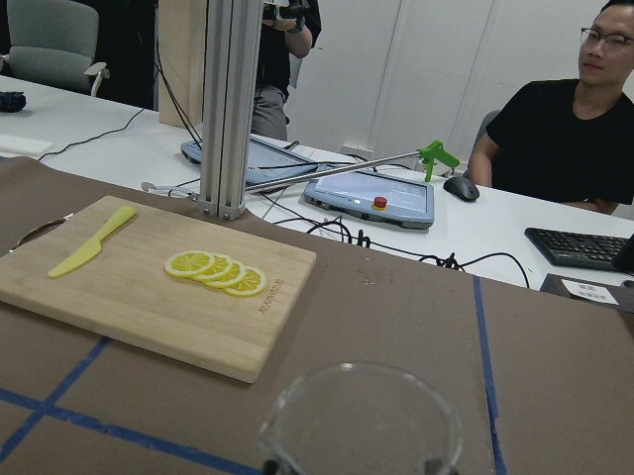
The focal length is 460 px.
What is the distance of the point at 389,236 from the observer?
96.6cm

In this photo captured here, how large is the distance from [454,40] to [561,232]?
1515 mm

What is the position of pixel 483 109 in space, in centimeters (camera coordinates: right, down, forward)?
(86.2, -66.0, 238.2)

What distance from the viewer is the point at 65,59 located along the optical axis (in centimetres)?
237.2

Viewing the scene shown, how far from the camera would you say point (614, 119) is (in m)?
1.376

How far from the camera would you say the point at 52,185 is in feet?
2.356

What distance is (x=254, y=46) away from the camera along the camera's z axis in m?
0.579

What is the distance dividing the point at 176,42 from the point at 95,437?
1119 millimetres

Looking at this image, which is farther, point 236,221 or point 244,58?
point 236,221

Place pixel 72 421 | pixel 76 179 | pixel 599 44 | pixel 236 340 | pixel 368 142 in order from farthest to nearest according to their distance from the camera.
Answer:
pixel 368 142
pixel 599 44
pixel 76 179
pixel 236 340
pixel 72 421

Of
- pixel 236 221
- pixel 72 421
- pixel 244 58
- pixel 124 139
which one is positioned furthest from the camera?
pixel 124 139

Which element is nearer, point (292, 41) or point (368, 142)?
point (292, 41)

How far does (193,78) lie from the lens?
129.9 centimetres

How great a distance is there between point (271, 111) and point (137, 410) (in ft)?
4.231

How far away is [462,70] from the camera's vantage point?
2317mm

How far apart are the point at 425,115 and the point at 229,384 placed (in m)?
2.261

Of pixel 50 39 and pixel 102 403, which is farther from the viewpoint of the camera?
pixel 50 39

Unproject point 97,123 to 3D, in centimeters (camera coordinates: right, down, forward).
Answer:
(-61.2, -31.4, 127.1)

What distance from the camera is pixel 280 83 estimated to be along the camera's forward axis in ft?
5.494

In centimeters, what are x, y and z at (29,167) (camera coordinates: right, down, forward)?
(-47.6, -11.3, 75.3)

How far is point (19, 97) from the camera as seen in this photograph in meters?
1.231

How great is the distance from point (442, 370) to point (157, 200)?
0.488 m

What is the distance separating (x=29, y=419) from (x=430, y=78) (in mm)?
2356
